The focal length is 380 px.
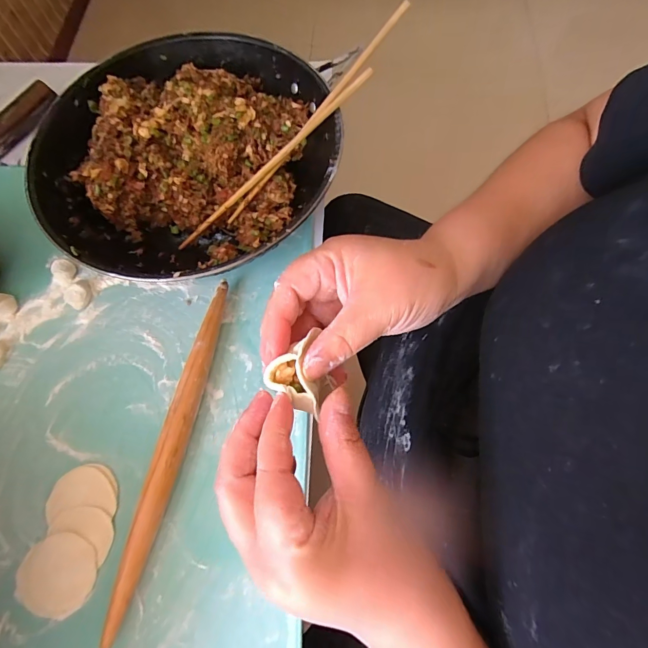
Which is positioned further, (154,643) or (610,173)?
(154,643)

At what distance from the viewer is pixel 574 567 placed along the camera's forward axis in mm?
146

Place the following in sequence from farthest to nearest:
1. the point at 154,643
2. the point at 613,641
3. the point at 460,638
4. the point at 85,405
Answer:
the point at 85,405 → the point at 154,643 → the point at 460,638 → the point at 613,641

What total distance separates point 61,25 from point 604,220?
80.45 inches

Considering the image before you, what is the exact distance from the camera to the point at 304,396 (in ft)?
0.62

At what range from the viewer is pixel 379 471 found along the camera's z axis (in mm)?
314

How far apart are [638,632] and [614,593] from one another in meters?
0.01

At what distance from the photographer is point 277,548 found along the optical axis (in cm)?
14.5

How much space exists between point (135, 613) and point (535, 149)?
0.50 metres

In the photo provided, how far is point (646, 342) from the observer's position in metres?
0.15

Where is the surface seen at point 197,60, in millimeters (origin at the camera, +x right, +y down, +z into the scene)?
(-154, -319, 455)

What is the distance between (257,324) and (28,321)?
0.829 feet

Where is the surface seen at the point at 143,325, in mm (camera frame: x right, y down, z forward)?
(-196, 2, 409)

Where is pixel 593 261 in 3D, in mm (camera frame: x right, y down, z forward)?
(125, -29, 174)

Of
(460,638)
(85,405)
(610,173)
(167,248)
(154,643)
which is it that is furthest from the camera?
(167,248)

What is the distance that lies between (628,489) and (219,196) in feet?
1.41

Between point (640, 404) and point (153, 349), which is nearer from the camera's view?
point (640, 404)

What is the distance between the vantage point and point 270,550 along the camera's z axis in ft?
0.48

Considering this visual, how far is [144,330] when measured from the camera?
0.41m

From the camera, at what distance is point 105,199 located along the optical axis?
0.40 metres

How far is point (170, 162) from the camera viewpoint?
42.4cm

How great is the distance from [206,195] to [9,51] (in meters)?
1.41

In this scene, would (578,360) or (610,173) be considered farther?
(610,173)
